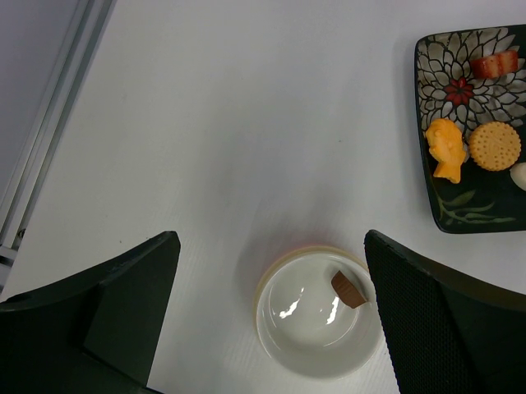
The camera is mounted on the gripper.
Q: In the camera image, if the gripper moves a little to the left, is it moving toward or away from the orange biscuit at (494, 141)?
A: Away from.
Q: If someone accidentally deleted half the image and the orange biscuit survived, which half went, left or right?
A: Left.
